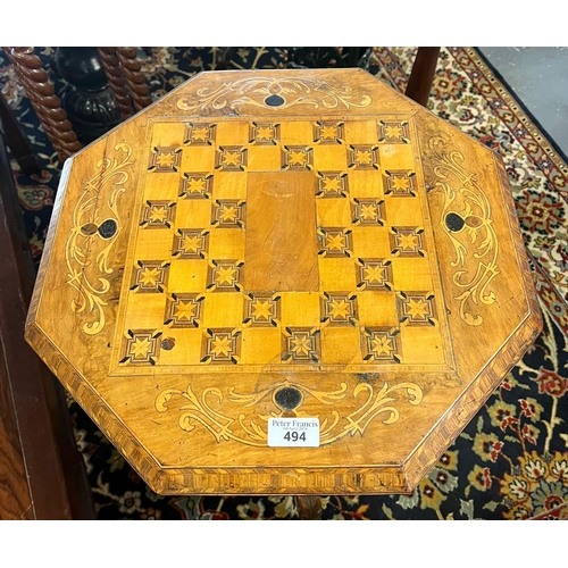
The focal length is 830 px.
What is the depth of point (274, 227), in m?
0.882
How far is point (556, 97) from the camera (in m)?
1.472
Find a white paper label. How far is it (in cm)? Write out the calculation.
Pixel: (293, 432)
Endpoints: (268, 432), (318, 433)
Size in pixels = √((318 − 268)² + (433 − 432)²) = 50 px
Real size ≈ 4.6 cm
Distance = focal length × real size ÷ size in pixels = 830 × 4.6 ÷ 50 = 76.4 cm
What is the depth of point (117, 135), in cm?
95.1
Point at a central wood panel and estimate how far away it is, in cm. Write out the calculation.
Pixel: (281, 232)
Endpoints: (281, 173), (282, 291)
Size in pixels = √((282 − 281)² + (291 − 173)²) = 118 px
Real size ≈ 12.6 cm
Distance = focal length × real size ÷ size in pixels = 830 × 12.6 ÷ 118 = 88.6 cm
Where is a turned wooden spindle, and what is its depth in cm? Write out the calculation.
Pixel: (116, 81)
Endpoints: (105, 48), (127, 117)
Size in pixels = √((127 − 105)² + (117 − 48)²) = 72 px
Real size ≈ 11.5 cm
Distance = focal length × real size ÷ size in pixels = 830 × 11.5 ÷ 72 = 132.6 cm
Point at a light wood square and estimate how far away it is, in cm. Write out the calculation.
Pixel: (422, 345)
Endpoints: (401, 335), (444, 357)
Size in pixels = √((444 − 401)² + (357 − 335)²) = 48 px
Real size ≈ 4.7 cm
Distance = focal length × real size ÷ size in pixels = 830 × 4.7 ÷ 48 = 81.3 cm
